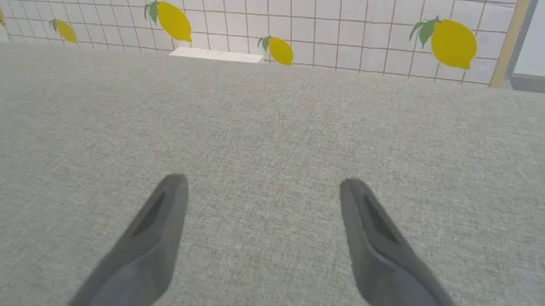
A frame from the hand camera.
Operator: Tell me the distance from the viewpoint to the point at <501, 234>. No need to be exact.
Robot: Roughly 16 cm from the viewpoint.
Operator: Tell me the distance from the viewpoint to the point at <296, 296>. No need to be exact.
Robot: Roughly 14 cm from the viewpoint.
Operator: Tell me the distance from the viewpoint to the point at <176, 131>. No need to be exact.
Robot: Roughly 23 cm from the viewpoint.
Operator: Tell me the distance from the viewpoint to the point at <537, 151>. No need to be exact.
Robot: Roughly 21 cm from the viewpoint.
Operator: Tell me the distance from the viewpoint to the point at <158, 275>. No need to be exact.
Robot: Roughly 8 cm from the viewpoint.
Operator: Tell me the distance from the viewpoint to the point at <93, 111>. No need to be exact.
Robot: Roughly 25 cm from the viewpoint.
